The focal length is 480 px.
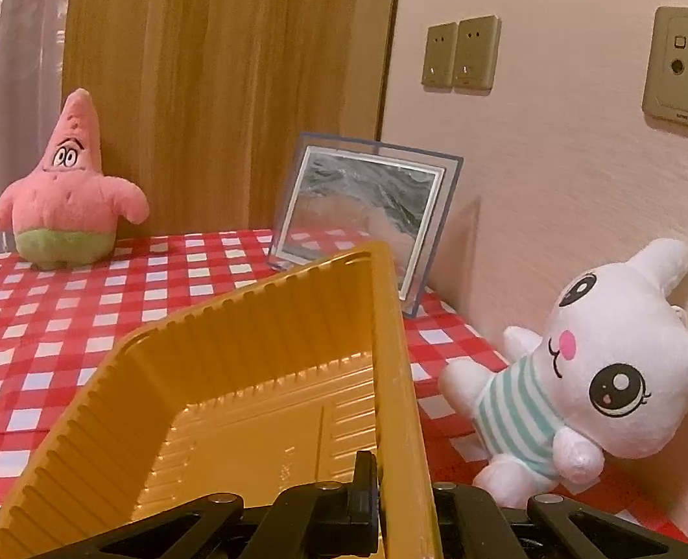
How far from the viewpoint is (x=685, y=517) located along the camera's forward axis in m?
0.228

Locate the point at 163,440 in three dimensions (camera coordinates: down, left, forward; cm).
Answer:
(9.1, 10.8, 25.9)

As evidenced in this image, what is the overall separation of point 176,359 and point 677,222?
1.083 ft

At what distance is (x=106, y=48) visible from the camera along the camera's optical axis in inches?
23.11

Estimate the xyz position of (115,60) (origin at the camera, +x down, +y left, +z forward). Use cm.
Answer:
(-32.7, 33.3, 59.8)

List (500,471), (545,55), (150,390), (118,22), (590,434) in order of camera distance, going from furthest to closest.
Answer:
(118,22), (545,55), (150,390), (500,471), (590,434)

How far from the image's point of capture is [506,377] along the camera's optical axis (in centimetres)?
27.9

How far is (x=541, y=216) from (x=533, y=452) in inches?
8.99

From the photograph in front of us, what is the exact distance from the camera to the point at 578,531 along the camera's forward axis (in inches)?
2.45

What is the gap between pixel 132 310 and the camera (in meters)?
0.483

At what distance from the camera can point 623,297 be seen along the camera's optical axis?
223 mm

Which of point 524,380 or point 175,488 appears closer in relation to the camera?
point 175,488

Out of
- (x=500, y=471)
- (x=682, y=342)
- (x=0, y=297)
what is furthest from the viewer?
(x=0, y=297)

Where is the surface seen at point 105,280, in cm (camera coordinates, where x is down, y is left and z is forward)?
(-0.7, 29.7, 55.2)

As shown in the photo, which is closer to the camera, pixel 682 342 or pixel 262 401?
pixel 682 342

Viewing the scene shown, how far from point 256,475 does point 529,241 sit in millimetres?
317

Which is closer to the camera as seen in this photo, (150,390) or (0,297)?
(150,390)

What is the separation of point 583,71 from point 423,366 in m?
0.288

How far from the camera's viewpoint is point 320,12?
2.159 feet

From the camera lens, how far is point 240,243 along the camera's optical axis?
2.261ft

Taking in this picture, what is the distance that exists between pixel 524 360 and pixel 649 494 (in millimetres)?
142

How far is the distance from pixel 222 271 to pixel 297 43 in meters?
0.361

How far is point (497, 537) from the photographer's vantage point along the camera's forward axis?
0.218 ft
